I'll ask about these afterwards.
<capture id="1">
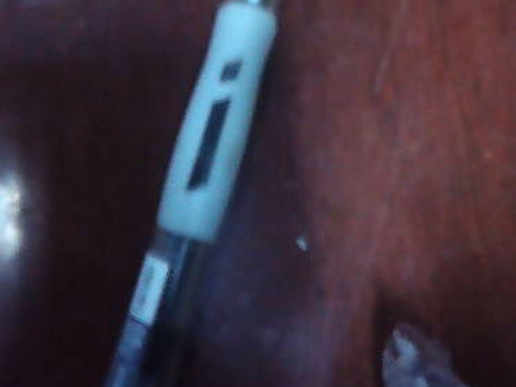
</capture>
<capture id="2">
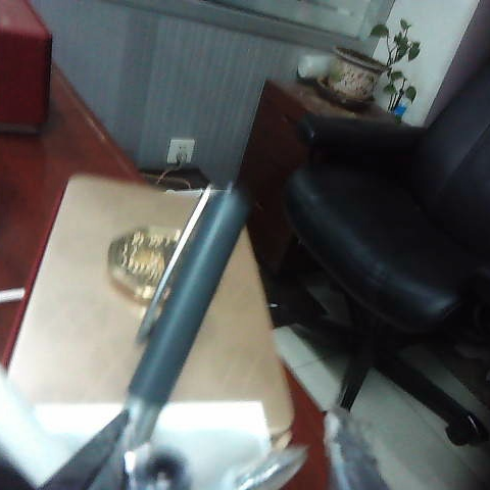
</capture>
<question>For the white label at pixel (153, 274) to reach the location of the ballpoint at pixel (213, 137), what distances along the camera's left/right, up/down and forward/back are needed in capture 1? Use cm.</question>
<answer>Right by 0.9 cm, then up by 2.2 cm, then forward by 0.1 cm.</answer>
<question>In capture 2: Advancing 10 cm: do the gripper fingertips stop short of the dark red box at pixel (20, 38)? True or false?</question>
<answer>True.</answer>
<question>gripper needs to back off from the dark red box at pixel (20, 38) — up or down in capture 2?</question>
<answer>Down.</answer>
